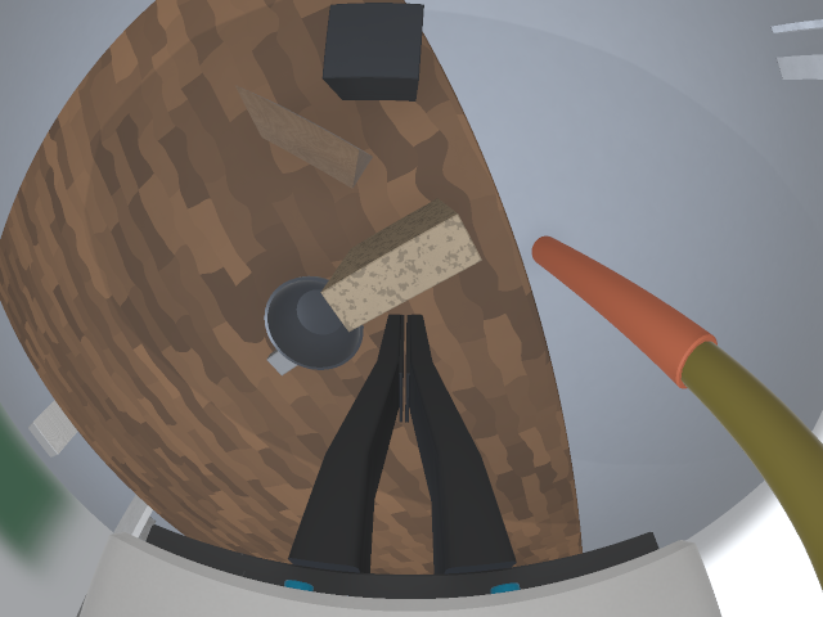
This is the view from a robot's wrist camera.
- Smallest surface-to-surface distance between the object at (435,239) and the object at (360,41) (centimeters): 9 cm
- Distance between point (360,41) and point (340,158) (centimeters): 8 cm
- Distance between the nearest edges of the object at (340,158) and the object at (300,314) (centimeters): 8 cm
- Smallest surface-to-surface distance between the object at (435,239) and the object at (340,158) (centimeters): 4 cm
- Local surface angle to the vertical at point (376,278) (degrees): 90 deg
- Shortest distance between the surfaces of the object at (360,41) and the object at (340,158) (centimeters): 3 cm
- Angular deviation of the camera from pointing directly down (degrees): 24 deg
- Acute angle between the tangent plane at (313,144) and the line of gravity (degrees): 21 deg
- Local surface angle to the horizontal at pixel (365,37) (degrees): 0 deg
